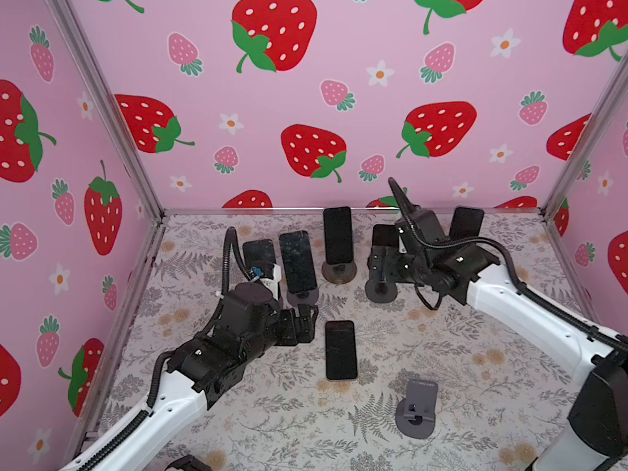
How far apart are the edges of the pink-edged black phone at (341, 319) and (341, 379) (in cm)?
14.1
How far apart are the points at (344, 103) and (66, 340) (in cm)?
81.2
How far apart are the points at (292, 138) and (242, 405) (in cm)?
66.0
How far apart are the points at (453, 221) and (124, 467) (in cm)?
82.3
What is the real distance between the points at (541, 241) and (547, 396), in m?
0.469
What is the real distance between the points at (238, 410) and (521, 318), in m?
0.613
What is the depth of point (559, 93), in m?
0.993
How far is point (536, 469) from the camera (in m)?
0.647
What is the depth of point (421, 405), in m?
0.801
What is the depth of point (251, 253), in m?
0.935
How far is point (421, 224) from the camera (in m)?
0.629
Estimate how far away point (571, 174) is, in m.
1.142
